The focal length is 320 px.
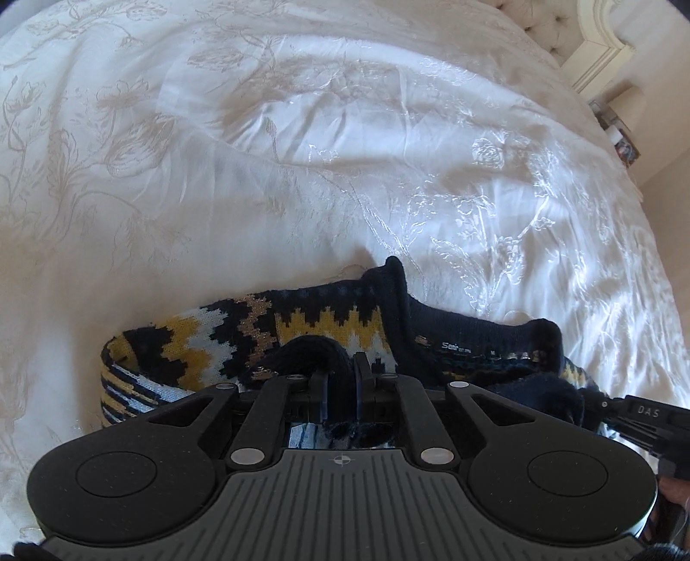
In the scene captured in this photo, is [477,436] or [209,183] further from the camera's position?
[209,183]

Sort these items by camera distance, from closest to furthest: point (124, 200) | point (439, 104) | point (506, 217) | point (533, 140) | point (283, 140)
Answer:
point (124, 200) < point (283, 140) < point (506, 217) < point (439, 104) < point (533, 140)

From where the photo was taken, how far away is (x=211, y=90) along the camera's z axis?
0.228m

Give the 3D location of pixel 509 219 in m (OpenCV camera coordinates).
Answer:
(0.176, -0.070, 0.298)

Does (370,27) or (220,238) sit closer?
(220,238)

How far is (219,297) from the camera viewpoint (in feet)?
0.529

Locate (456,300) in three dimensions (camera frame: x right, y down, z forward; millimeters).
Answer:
(88, 10, 233)

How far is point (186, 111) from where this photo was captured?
0.662 ft

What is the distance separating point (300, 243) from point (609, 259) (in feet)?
1.767

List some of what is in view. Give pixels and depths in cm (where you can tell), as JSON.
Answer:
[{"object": "navy neckband", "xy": [466, 332], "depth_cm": 22.5}, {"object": "small knitted sweater", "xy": [328, 328]}, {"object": "white bedspread", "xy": [301, 150], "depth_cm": 21.7}]

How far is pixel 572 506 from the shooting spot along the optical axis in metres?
0.037

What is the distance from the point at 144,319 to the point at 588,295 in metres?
0.441

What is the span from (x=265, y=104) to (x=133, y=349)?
19.6cm

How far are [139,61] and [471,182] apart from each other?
36.5 centimetres

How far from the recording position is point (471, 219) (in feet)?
0.877

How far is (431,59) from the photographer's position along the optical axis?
0.384 meters

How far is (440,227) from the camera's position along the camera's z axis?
0.808 ft

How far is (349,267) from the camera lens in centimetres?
19.9
